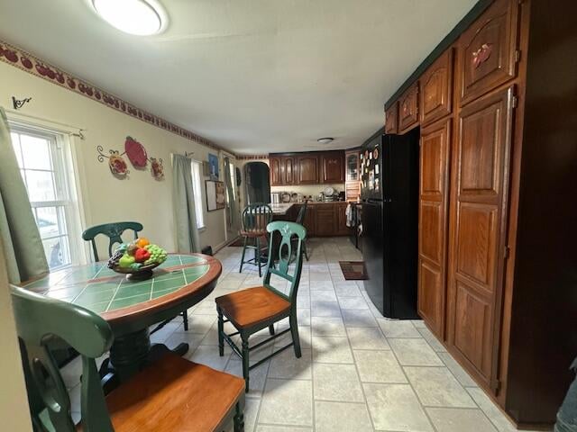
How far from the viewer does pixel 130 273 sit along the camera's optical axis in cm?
131

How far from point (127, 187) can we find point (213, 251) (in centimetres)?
234

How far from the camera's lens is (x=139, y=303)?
1058 mm

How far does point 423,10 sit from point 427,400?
215cm

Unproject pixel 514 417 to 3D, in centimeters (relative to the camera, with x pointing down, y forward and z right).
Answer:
(99, 121, 111)

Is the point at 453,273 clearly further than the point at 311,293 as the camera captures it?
No

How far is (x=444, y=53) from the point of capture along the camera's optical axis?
5.22 ft

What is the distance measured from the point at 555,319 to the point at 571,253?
313mm

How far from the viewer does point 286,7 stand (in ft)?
4.21

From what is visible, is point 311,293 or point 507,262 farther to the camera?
point 311,293

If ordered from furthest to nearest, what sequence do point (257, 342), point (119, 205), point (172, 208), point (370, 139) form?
point (370, 139), point (172, 208), point (119, 205), point (257, 342)

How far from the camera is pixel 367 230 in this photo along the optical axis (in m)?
2.59

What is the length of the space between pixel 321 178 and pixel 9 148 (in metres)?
5.31

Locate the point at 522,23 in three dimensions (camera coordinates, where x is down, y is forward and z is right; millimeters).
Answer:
(-818, 1041, 994)

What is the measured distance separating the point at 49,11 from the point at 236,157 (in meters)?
5.18

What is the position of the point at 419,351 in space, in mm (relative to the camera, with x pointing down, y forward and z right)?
(978, 1766, 945)

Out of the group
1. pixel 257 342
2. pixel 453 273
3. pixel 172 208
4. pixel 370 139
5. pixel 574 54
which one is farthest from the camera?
pixel 370 139

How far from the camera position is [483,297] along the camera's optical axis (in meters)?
1.33

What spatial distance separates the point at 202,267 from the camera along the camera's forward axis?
5.00 ft

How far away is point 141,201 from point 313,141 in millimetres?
3341

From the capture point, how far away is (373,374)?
1.56 m

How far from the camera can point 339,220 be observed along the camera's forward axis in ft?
19.1
